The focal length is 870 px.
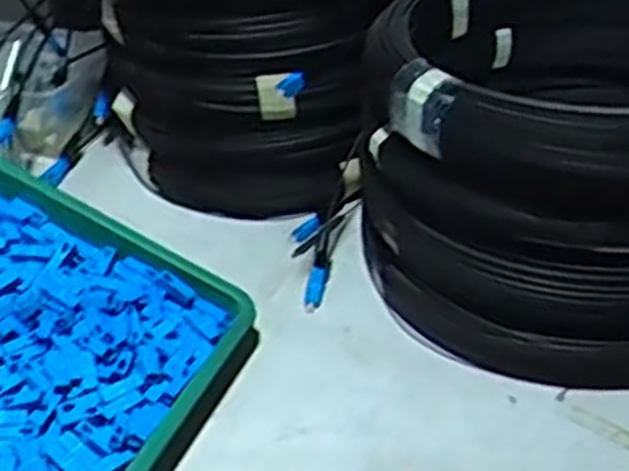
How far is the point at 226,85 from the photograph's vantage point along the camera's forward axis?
63.9cm

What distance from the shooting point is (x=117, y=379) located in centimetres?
51.8

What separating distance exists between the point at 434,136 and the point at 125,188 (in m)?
0.355

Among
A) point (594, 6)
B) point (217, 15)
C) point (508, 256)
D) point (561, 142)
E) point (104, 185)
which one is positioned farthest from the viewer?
point (104, 185)

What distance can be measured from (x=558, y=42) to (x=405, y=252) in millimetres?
264

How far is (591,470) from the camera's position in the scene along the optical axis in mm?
475

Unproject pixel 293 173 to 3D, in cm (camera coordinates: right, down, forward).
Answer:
(-1.6, -4.8, 68.0)

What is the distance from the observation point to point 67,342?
1.720 ft

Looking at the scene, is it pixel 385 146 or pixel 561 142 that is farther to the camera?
pixel 385 146

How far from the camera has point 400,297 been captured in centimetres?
57.6

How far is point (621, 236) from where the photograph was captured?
0.471 metres

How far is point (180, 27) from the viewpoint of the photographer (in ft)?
2.031

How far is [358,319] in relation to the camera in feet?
1.949

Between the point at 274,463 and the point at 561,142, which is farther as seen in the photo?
the point at 274,463

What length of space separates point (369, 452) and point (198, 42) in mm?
310

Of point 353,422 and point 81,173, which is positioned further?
point 81,173

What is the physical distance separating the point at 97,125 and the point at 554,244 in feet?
1.508

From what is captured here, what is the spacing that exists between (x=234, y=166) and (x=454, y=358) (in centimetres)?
24.3

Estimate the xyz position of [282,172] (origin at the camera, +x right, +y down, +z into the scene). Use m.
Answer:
(-0.024, -0.049, 0.681)

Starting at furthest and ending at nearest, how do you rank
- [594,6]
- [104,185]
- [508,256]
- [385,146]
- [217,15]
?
1. [104,185]
2. [594,6]
3. [217,15]
4. [385,146]
5. [508,256]

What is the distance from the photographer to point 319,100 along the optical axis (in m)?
0.640

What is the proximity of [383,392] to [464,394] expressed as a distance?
5.0 cm

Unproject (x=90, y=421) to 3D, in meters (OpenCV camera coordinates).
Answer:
(-0.126, 0.105, 0.493)
